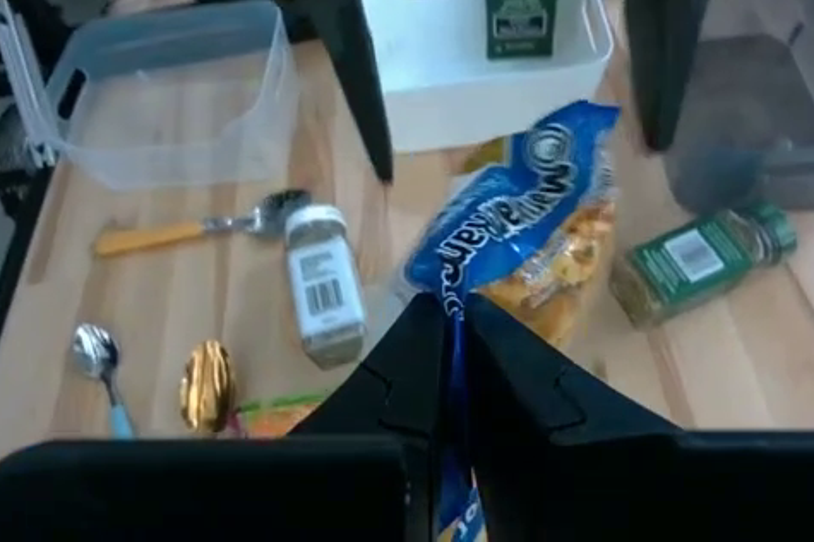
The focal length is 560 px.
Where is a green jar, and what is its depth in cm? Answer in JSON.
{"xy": [710, 259], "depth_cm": 33.9}
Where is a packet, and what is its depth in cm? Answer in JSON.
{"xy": [456, 318], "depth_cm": 9.7}
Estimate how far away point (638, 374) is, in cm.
35.3
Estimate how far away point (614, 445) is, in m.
0.044
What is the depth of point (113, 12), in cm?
62.7
